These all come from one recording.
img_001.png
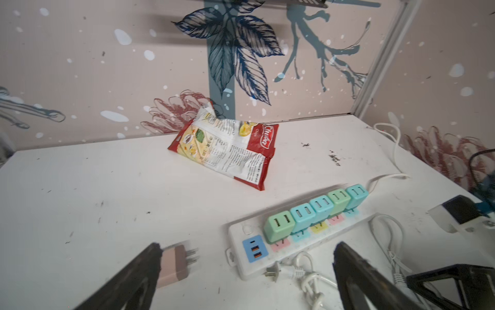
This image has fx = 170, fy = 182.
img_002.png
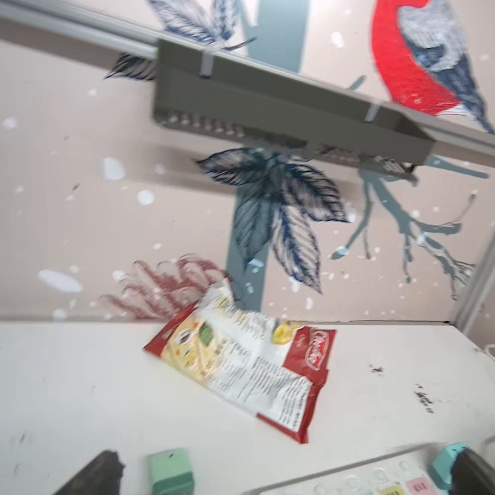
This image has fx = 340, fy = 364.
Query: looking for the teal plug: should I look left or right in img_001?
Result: right
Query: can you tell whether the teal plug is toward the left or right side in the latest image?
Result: right
